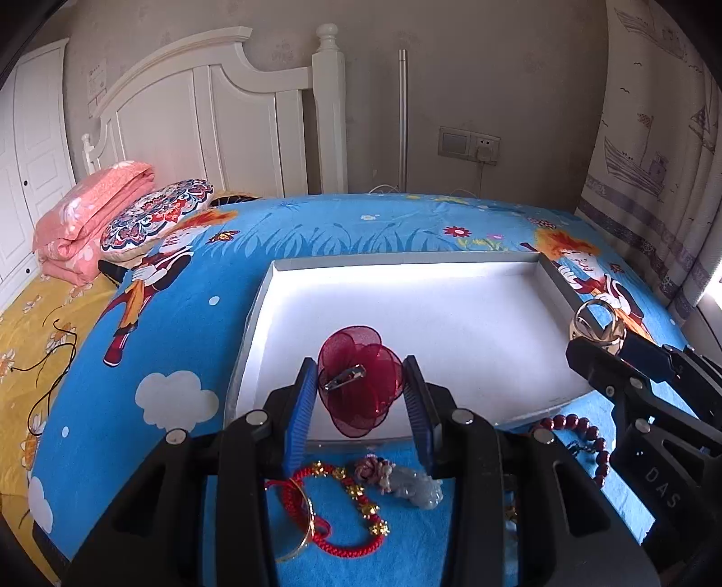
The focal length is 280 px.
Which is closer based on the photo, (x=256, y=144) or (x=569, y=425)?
(x=569, y=425)

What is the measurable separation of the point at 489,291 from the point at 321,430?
203 mm

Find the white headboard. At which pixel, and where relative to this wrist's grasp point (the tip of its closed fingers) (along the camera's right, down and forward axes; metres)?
(217, 123), offset (-0.473, -0.611, 0.569)

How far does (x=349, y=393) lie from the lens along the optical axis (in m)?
0.107

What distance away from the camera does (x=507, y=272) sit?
10.84 inches

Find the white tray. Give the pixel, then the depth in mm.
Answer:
(451, 271), 273 mm

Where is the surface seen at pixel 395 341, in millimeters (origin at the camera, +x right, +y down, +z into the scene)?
(28, 35, 218)

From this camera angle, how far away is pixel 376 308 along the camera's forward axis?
244 millimetres

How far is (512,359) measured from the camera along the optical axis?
7.84 inches

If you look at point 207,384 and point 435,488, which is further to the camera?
point 207,384

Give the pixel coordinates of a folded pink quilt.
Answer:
[88, 217]

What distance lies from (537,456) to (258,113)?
0.928 meters

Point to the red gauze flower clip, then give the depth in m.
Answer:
[360, 382], 0.107 m

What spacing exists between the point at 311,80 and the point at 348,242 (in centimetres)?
58.0

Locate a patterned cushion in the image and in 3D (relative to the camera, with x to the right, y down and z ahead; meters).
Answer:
[156, 219], at (-0.485, -0.184, 0.513)

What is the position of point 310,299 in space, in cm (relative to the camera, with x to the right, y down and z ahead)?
(-4.6, 0.2, 25.2)

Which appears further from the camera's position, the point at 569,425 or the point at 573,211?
the point at 573,211

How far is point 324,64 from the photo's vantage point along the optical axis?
20.96 inches

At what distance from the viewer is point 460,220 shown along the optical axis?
0.396 metres

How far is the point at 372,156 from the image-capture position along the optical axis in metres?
0.748

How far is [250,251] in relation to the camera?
0.333m

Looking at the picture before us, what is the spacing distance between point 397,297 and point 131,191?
1.131 m
